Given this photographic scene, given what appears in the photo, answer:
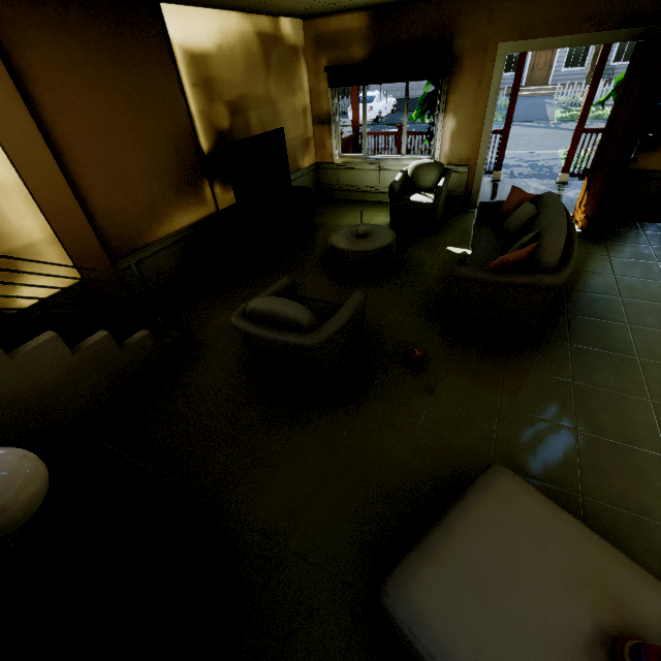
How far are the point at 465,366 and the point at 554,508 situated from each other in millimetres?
1420

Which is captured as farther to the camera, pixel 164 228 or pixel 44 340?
pixel 164 228

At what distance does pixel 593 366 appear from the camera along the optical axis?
2795 millimetres

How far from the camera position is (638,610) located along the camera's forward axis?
1.29 m

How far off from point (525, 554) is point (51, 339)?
3057 millimetres

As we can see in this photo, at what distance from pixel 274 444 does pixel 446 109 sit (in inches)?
219

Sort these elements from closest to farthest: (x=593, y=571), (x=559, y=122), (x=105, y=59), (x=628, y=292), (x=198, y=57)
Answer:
(x=593, y=571) < (x=105, y=59) < (x=628, y=292) < (x=198, y=57) < (x=559, y=122)

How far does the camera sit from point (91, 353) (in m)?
2.55

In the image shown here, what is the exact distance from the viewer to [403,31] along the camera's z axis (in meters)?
4.87

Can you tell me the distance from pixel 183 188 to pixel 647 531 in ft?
16.7

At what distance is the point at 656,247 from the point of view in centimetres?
429

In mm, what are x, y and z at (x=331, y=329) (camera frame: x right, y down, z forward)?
(4, -4, 2271)

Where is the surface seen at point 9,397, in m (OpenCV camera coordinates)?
(-2.08, 0.43, 2.15)

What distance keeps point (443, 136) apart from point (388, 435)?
5146 millimetres

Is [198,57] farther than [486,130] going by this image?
No

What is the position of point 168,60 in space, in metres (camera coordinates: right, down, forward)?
(-1.75, -2.92, 3.58)

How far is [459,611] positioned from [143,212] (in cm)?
429

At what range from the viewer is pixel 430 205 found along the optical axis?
4.96m

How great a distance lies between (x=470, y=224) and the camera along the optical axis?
533 cm

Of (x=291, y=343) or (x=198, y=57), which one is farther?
(x=198, y=57)

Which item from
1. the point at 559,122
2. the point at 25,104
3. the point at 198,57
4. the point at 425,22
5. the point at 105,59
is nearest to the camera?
the point at 25,104

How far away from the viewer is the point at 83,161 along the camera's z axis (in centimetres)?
308

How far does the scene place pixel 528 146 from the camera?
39.3 ft
